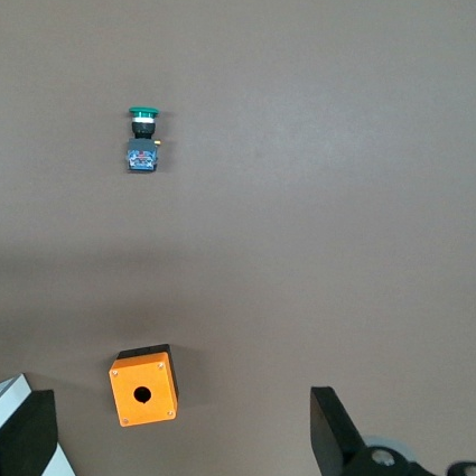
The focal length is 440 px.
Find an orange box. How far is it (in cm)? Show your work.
Location: (143, 382)
Edge pixels: (113, 390), (174, 380)
Span in pixels = √((174 - 113)² + (390 - 380)²) = 62 px
Actual span ≈ 7.8 cm
Depth = focal length · actual span / span in pixels = 440 · 7.8 / 62 = 55.4 cm
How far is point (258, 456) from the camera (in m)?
0.626
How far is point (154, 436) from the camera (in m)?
0.623
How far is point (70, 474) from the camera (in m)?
0.609
